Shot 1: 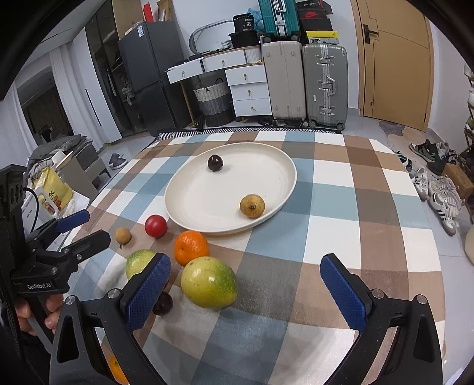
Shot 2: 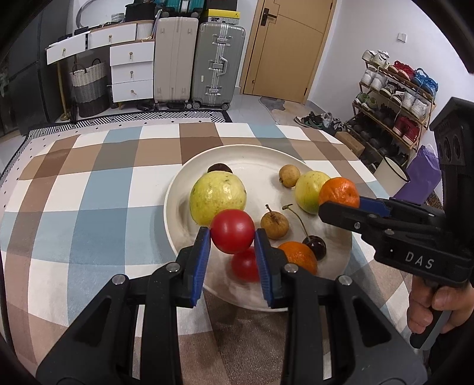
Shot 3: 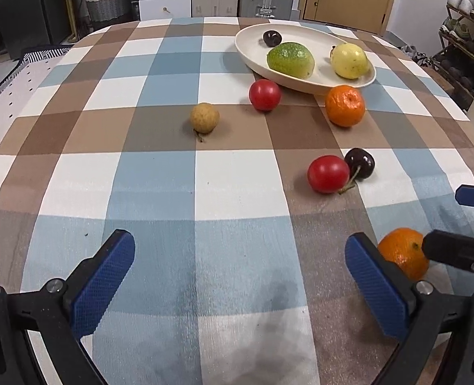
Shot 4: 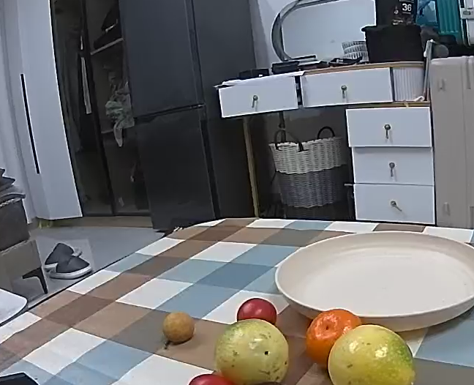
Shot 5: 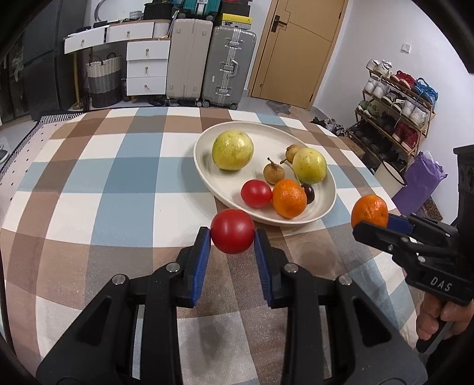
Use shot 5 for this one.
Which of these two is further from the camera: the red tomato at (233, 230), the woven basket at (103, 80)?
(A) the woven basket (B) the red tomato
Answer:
A
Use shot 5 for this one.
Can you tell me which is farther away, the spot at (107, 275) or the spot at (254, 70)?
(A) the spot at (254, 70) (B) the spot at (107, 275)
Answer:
A
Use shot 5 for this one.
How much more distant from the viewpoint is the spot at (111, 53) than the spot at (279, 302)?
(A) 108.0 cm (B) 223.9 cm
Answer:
A
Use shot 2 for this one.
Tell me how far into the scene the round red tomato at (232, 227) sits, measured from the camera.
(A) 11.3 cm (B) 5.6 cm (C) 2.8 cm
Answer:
A
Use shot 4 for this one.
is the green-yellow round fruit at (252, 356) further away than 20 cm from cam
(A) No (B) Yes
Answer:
B
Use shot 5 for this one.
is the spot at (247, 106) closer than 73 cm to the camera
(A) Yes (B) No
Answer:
B
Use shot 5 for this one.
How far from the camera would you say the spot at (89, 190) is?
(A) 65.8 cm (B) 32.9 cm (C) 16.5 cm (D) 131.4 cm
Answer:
C
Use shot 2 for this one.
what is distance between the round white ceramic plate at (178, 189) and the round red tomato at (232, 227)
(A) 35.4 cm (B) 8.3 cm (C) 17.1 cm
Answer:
B
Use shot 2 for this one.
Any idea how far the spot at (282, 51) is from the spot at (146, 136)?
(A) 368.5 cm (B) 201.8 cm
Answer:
B
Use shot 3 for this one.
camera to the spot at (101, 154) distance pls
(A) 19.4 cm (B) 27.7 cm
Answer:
A
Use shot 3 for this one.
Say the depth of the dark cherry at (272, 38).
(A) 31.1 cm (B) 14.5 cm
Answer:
A
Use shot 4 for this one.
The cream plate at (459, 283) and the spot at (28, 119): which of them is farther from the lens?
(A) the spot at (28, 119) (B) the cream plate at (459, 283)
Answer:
A
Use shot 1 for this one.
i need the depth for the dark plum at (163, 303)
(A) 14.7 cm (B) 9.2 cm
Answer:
A
